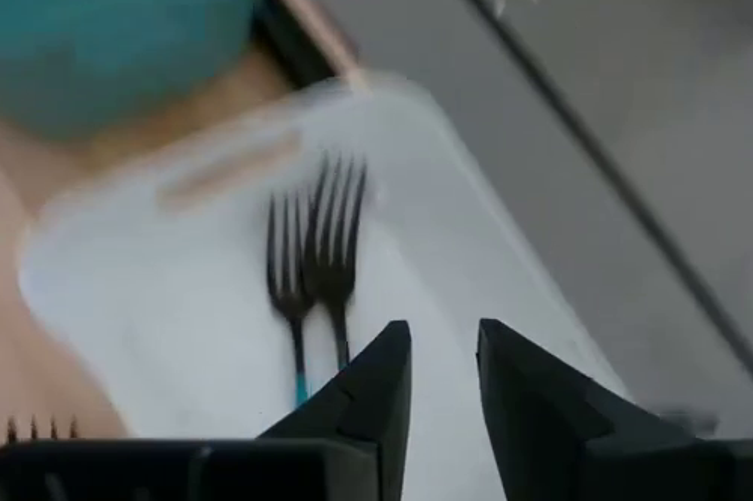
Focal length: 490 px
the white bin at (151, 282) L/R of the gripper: left
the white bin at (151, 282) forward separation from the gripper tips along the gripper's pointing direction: 87 mm
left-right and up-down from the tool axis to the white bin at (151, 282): 114 mm left and 25 mm down
